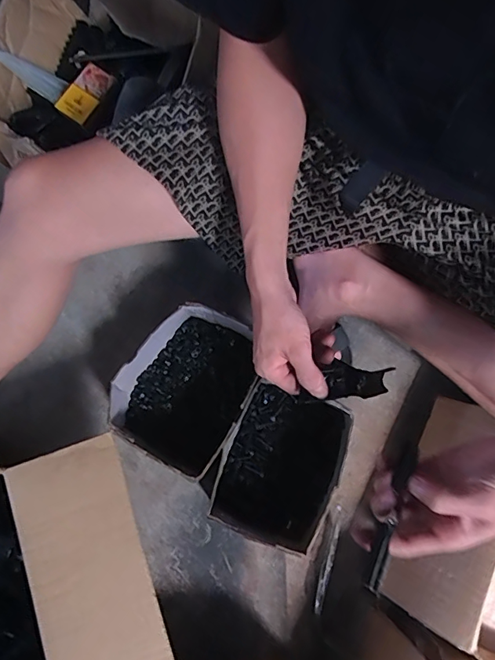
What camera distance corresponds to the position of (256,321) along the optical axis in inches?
18.46

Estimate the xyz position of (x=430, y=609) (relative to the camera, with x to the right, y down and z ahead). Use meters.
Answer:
(0.211, 0.322, 0.524)

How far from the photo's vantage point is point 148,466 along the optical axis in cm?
66.9

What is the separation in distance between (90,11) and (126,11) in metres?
0.114

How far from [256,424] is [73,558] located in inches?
11.03

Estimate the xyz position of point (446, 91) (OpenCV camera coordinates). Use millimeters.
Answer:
(138, -166, 317)

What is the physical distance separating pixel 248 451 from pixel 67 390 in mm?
296

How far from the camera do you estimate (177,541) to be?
0.644 m

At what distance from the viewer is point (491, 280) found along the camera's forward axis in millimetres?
475

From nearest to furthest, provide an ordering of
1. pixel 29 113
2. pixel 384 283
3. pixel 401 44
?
1. pixel 401 44
2. pixel 384 283
3. pixel 29 113

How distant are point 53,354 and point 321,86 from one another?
534 mm

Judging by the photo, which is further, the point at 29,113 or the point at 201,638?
the point at 29,113

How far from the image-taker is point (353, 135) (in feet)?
1.458

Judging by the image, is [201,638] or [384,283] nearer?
[384,283]

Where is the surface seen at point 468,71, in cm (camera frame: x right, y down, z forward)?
(14.4, -16.8, 29.6)

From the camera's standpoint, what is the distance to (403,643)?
53.1cm

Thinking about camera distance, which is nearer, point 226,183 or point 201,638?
point 226,183

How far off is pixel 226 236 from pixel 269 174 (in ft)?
0.369

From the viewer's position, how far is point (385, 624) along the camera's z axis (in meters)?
0.572

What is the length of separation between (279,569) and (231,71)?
2.003 ft

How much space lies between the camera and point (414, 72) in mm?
323

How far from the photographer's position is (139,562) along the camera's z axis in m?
0.505

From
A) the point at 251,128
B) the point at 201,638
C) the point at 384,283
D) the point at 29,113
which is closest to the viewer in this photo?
the point at 251,128
